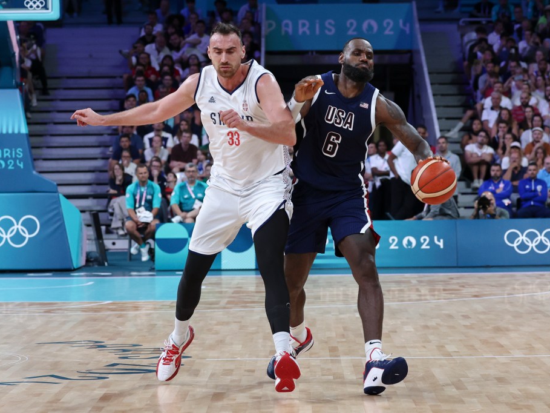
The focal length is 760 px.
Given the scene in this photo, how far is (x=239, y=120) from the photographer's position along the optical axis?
418 centimetres

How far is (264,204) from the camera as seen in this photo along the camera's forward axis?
445 cm

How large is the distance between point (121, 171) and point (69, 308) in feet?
22.2

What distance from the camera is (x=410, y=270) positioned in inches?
449

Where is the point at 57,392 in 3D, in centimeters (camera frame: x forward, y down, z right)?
(433, 105, -123)

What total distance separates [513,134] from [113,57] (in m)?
9.91

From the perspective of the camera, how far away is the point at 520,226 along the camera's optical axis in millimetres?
11900

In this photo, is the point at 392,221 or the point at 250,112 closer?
the point at 250,112

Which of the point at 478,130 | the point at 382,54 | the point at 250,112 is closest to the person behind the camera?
the point at 250,112

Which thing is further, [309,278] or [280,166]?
[309,278]

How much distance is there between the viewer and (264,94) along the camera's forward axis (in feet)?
14.6

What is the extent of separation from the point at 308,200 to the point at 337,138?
44 cm

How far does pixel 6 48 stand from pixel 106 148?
5.62 m

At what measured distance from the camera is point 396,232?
39.0ft

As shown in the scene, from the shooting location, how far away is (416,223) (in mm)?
11887

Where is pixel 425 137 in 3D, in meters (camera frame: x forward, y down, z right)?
(13.96, -1.27, 2.77)

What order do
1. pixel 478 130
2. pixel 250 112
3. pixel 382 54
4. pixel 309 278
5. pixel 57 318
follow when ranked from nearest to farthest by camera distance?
pixel 250 112 < pixel 57 318 < pixel 309 278 < pixel 478 130 < pixel 382 54

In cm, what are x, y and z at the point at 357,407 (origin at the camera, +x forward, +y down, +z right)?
(397, 105, 43)

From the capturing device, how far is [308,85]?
4333 millimetres

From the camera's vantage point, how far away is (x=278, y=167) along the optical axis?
4637 millimetres

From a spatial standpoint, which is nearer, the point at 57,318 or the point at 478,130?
the point at 57,318

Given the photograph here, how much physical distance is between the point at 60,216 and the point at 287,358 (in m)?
7.98

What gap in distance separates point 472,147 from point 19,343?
35.7 ft
